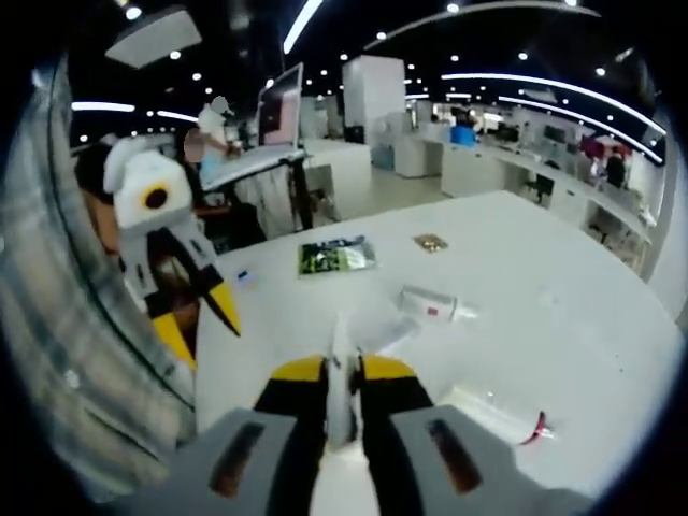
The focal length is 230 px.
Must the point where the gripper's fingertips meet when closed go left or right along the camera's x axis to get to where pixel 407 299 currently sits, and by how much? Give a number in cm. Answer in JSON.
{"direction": "right", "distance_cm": 8.0}

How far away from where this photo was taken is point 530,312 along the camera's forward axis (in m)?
0.271

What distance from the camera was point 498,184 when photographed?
205.3cm

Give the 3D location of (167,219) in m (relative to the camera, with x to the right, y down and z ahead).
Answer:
(-0.163, -0.034, 0.159)

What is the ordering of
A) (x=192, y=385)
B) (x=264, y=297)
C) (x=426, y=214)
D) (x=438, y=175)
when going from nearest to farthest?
(x=192, y=385) → (x=264, y=297) → (x=426, y=214) → (x=438, y=175)

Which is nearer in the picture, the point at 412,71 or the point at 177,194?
the point at 177,194

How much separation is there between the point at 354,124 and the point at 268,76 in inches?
90.62

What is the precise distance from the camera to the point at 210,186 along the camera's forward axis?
41.1cm

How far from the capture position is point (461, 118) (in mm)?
3784

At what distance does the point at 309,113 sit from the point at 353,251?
5.244 m

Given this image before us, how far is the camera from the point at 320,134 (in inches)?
186.41

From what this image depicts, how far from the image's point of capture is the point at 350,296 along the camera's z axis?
13.88 inches

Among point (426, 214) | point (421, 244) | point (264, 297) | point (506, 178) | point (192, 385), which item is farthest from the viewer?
point (506, 178)

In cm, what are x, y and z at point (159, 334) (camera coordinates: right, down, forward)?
(-14.2, 6.1, 12.2)

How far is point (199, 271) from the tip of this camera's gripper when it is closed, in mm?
153

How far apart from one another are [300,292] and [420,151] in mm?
3606

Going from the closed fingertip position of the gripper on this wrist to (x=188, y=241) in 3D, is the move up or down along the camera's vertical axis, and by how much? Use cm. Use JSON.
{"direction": "up", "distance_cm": 7.0}

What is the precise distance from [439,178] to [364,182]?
85.41 inches

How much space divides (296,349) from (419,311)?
180 mm

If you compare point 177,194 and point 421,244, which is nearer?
point 177,194

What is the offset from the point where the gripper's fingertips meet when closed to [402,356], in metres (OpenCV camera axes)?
(0.062, 0.069, 0.126)

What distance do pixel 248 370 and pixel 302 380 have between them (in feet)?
0.707

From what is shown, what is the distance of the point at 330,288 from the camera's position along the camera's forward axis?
0.371 metres

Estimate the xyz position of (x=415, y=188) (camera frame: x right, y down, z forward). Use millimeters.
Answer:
(1034, -980, 3042)

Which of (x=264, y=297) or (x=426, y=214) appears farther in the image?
(x=426, y=214)

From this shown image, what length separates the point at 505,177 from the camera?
2.039 meters

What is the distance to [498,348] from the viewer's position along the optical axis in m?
0.235
